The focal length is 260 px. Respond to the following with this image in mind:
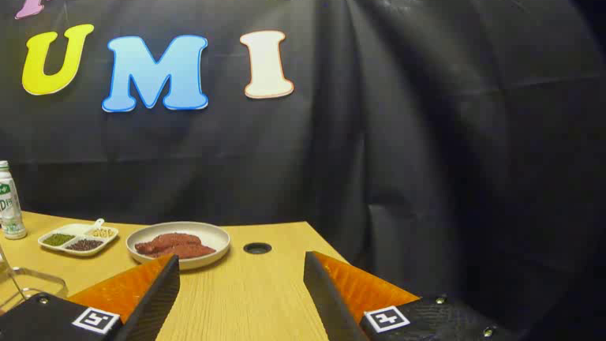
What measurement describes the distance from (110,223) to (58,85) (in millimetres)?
564

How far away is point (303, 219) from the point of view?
819 millimetres

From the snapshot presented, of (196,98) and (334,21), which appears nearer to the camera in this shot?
(196,98)

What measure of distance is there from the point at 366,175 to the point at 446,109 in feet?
1.157

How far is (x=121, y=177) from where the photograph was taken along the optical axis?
2.082ft

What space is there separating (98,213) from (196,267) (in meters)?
0.512

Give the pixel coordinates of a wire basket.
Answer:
(31, 280)

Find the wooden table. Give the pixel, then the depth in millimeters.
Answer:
(240, 327), 234 millimeters

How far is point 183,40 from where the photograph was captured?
2.216 ft

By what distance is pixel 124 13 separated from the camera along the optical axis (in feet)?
1.883

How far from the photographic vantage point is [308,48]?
2.647ft

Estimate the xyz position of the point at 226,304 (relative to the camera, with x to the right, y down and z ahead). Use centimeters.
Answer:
(-8.7, 20.1, 28.3)

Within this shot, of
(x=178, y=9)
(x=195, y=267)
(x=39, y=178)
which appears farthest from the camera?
(x=178, y=9)

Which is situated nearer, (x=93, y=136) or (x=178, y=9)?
(x=93, y=136)

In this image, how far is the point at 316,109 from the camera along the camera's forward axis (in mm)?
818

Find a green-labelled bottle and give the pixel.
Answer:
(7, 200)

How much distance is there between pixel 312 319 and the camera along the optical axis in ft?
0.850

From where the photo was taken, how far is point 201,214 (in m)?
0.735

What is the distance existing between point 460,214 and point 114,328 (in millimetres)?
774

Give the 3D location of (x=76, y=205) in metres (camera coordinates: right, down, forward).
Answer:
(-0.696, 0.145, 0.574)
